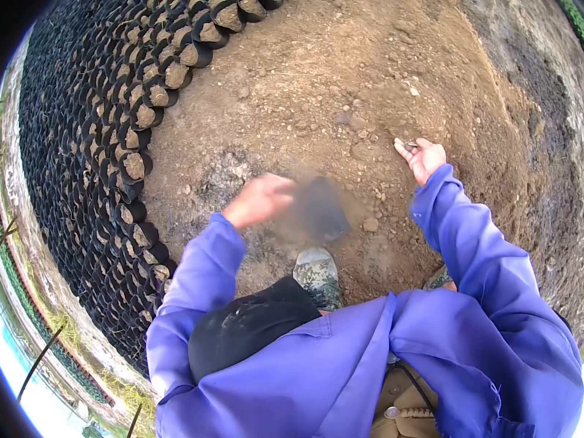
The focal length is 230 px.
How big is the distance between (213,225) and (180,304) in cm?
13.3

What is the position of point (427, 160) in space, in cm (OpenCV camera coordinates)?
(24.8, -11.1, 35.4)

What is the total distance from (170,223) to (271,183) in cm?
33.9

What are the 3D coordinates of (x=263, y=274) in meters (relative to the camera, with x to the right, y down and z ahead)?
(-0.077, 0.145, 0.580)

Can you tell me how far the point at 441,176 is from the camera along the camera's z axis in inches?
12.68

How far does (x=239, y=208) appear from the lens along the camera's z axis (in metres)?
0.356

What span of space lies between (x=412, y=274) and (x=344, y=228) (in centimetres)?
23.4

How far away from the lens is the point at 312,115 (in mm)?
439

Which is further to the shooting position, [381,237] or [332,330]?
[381,237]

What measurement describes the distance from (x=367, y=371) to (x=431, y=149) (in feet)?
1.247

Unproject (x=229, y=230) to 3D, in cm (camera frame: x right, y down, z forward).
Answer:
(-9.5, 1.6, 33.2)

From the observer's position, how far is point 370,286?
1.795 feet

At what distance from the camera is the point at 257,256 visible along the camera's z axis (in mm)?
565

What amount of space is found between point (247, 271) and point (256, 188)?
0.939 feet

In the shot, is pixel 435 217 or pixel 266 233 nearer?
pixel 435 217

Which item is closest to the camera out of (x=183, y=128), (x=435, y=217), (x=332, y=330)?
(x=332, y=330)

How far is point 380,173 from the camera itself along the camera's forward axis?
446mm

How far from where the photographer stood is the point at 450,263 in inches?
11.98

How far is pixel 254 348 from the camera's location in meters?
0.181

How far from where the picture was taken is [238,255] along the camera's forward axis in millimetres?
361

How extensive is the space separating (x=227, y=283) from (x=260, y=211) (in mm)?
129

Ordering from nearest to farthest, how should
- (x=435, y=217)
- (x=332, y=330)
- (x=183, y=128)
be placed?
(x=332, y=330) → (x=435, y=217) → (x=183, y=128)
